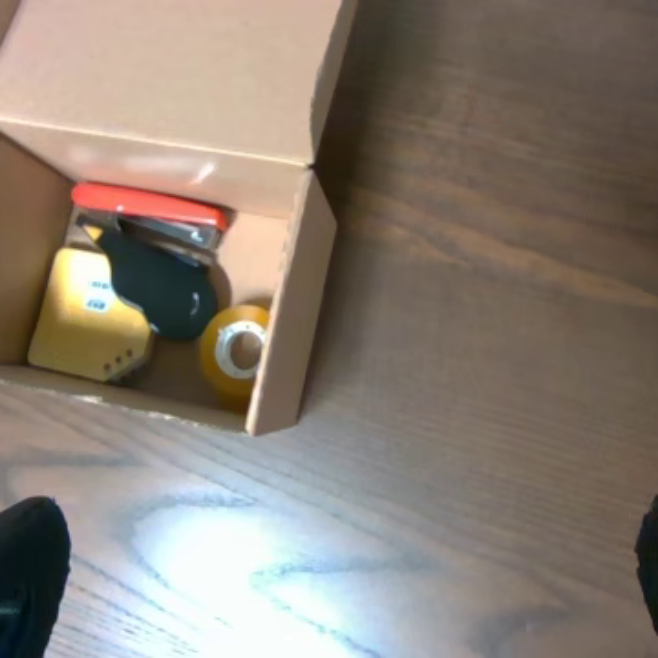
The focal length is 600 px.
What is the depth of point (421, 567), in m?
0.356
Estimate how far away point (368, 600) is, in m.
0.358
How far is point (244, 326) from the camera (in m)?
0.366
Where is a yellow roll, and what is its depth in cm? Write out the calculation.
Location: (244, 320)
Edges: (223, 395), (238, 307)
Size in the image = sqrt((238 - 223)**2 + (395 - 307)**2) = 89 px
Physical size ~ 5.6 cm
Distance = focal length * physical size / size in the image = 600 * 5.6 / 89 = 37.8 cm
